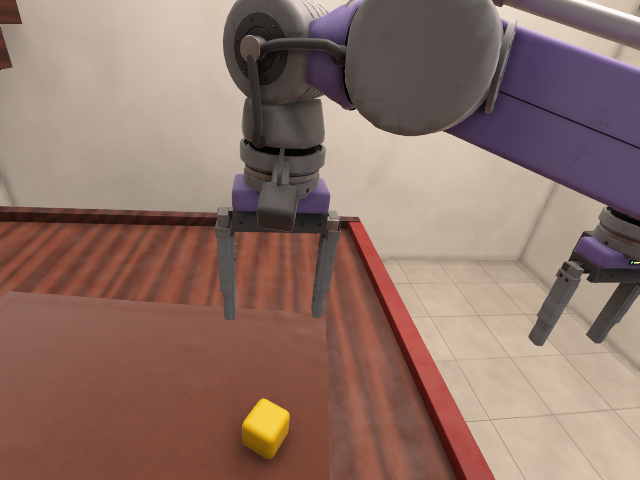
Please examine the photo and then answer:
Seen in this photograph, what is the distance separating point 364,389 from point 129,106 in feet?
5.666

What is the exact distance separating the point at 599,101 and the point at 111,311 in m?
0.755

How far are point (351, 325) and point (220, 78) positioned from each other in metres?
1.459

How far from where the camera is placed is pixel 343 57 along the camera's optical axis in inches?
7.88

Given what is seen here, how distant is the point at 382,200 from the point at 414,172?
249 mm

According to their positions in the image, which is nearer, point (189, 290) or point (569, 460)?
point (189, 290)

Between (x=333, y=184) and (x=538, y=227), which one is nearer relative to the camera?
(x=333, y=184)

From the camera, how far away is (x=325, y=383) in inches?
22.73

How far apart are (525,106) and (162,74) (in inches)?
70.93

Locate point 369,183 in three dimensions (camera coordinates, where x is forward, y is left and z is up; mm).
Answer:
(2081, -294, 336)

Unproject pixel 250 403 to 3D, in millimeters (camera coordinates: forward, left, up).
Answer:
(534, 106, -250)

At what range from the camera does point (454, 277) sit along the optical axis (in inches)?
90.54

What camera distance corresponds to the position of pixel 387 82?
0.191m

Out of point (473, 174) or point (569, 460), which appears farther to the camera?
point (473, 174)

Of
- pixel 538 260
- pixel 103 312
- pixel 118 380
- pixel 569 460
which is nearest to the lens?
pixel 118 380

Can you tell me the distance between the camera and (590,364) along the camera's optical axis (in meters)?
1.760

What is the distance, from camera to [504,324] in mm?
1951

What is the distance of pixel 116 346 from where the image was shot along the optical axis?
0.597 metres

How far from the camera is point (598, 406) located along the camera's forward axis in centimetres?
154.6

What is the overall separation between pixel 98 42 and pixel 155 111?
340mm

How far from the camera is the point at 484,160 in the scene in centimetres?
211.4

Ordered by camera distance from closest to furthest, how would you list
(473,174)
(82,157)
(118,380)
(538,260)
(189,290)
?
(118,380)
(189,290)
(82,157)
(473,174)
(538,260)

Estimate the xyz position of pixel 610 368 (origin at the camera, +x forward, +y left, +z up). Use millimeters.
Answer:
(1751, -1454, -643)
